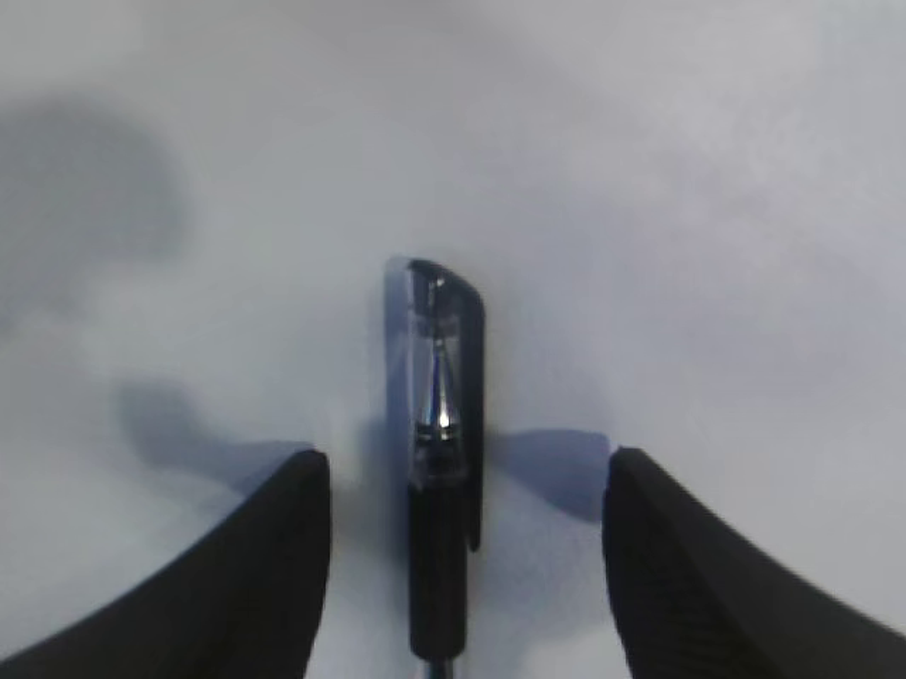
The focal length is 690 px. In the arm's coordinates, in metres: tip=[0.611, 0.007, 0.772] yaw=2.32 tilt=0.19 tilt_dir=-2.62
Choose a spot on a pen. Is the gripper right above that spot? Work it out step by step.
Pen: at (445, 304)
Where the gripper would land: (466, 499)
Offset right in the picture ≈ -0.003 m
Offset up in the picture ≈ 0.036 m
Picture right, in the arm's axes = (cos(yaw), sin(yaw)) = (cos(2.32), sin(2.32)) = (-0.681, 0.732)
Picture up, in the arm's axes = (-sin(yaw), cos(yaw)) = (-0.732, -0.681)
Move = offset right · picture right + offset up · picture up = -0.003 · (-0.681, 0.732) + 0.036 · (-0.732, -0.681) = (-0.024, -0.027) m
Goal = tip + move = (0.611, 0.007) + (-0.024, -0.027) = (0.587, -0.020) m
Distance to move = √((-0.024)² + (-0.027)²) = 0.036 m
Lined up (within 0.02 m)? 0.036 ≥ 0.02, so no
